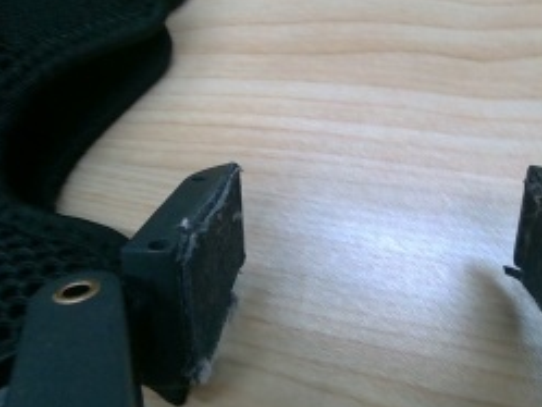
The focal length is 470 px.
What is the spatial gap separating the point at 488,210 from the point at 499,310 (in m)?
0.027

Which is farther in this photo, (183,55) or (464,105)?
(183,55)

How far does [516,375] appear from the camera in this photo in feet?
0.330

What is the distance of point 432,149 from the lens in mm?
132

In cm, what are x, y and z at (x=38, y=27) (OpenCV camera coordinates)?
(-5.6, -4.3, 12.2)

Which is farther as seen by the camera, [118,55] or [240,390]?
[118,55]

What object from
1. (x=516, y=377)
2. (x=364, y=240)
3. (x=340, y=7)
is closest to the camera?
(x=516, y=377)

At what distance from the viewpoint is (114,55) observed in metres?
0.144

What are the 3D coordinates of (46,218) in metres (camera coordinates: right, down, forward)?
(-0.049, 0.003, 0.114)

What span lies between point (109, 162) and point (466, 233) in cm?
10.1

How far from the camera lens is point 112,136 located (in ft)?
0.483

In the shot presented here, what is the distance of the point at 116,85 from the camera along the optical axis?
14.6 centimetres

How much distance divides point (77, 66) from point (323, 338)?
0.091 m

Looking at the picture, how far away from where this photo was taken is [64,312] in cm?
6.3

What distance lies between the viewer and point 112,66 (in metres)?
0.145

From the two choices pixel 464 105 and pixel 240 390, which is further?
pixel 464 105

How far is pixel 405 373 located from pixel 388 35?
0.108 metres

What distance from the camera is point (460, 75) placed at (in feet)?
0.469

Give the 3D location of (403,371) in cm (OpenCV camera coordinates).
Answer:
(3.0, 3.8, 10.5)

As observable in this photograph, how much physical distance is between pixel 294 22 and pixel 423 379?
12.1 cm

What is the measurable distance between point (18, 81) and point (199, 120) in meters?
0.047

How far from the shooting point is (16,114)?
11.9 cm

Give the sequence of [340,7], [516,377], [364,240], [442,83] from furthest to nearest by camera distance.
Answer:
[340,7]
[442,83]
[364,240]
[516,377]
